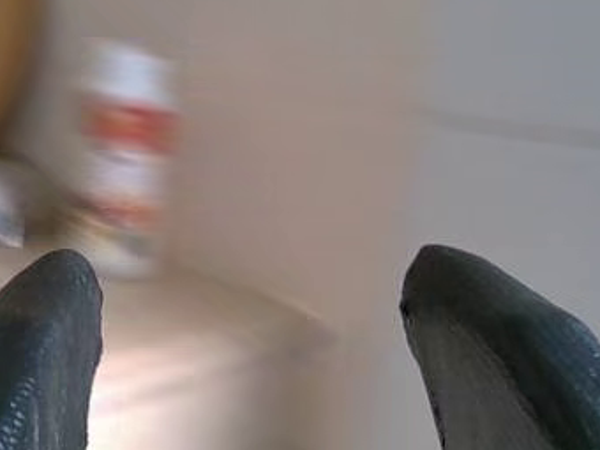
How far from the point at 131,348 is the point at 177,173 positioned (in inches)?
7.57

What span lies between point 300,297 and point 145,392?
0.137 m

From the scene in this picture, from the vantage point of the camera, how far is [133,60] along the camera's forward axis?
1.405 feet

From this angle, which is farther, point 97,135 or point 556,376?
point 97,135

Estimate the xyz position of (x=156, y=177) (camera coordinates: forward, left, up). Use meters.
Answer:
(0.451, 0.092, 0.031)

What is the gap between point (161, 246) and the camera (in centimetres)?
48.4

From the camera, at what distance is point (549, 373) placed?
0.227 ft

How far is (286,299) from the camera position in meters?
0.439

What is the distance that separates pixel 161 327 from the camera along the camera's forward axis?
35.2cm

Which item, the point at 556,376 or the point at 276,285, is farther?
the point at 276,285

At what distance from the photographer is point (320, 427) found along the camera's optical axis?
1.419 feet

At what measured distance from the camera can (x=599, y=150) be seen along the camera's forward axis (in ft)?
1.131

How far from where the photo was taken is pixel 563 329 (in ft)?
0.245

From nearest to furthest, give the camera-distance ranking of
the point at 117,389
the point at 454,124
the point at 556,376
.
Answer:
the point at 556,376, the point at 117,389, the point at 454,124

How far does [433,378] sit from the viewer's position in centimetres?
9.6

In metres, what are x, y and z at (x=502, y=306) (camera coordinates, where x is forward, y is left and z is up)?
(0.081, -0.021, -0.009)

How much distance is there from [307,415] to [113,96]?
0.741 ft

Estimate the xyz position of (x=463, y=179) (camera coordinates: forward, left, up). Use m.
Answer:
(0.380, -0.081, 0.023)

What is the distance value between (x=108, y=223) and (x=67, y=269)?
0.361m

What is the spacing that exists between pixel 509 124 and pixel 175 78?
0.732 ft

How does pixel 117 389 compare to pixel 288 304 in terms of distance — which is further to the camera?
pixel 288 304

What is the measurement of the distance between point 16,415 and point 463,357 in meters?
0.049

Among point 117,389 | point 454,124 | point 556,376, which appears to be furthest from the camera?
point 454,124
